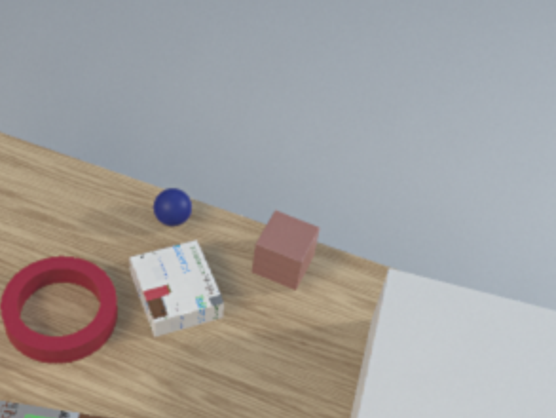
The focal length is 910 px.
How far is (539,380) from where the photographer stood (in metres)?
0.764

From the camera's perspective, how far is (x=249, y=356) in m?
0.851

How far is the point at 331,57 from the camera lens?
217.2 centimetres

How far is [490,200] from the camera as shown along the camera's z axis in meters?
1.930

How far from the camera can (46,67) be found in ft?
6.741

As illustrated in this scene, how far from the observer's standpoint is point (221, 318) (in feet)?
2.866

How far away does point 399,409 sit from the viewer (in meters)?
0.733

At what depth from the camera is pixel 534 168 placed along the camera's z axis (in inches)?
78.90
